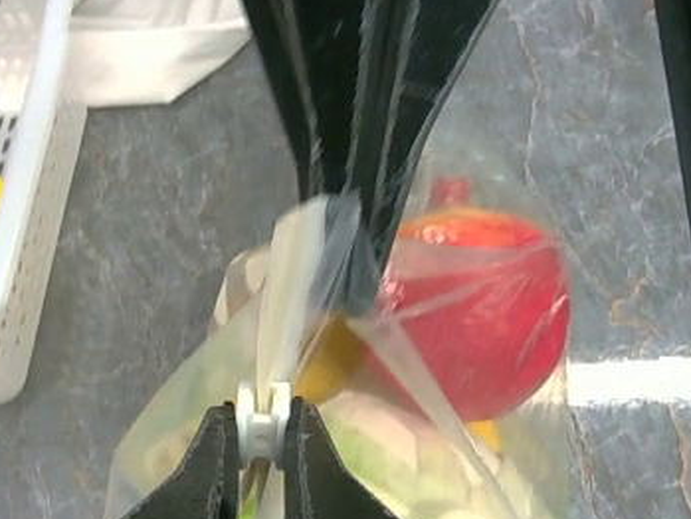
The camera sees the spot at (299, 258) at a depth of 13.5 centimeters.
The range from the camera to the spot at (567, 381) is 37.4 centimeters.
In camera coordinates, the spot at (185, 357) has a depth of 40.7 centimeters.
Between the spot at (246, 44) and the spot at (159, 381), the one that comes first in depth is the spot at (159, 381).
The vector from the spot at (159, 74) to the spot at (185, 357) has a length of 16.9 centimeters.
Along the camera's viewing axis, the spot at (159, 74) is 45.6 centimeters out.
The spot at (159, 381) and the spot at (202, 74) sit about 18.4 centimeters from each other.
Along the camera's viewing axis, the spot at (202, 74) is 46.3 centimeters out.
